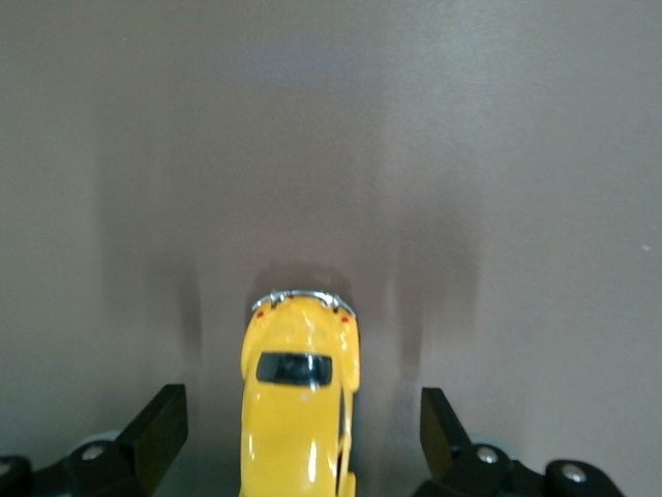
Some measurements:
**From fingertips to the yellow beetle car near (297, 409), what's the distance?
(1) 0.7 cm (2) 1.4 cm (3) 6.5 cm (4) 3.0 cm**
4

